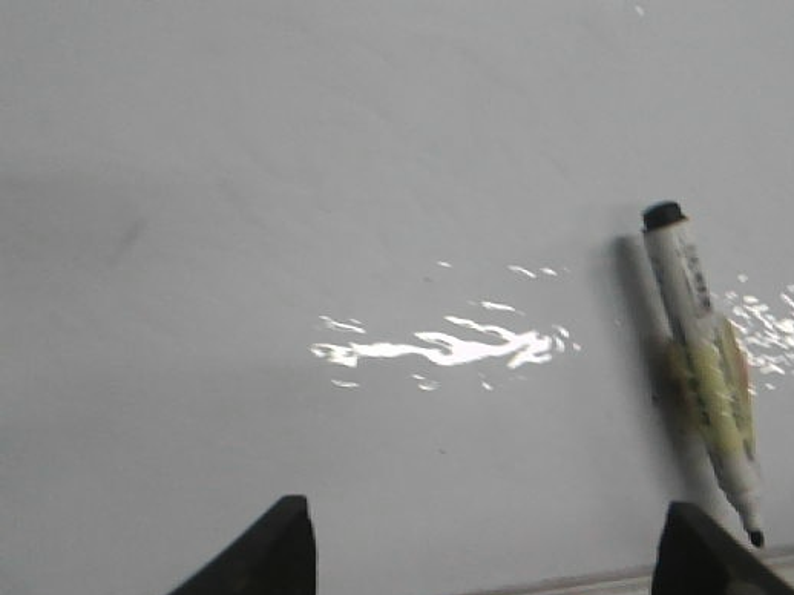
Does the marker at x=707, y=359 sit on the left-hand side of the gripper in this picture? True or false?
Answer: False
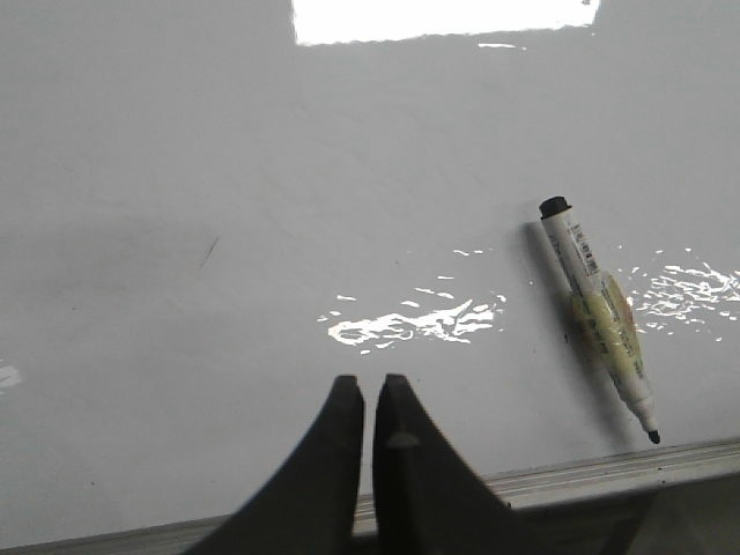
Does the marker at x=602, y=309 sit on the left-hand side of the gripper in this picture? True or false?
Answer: False
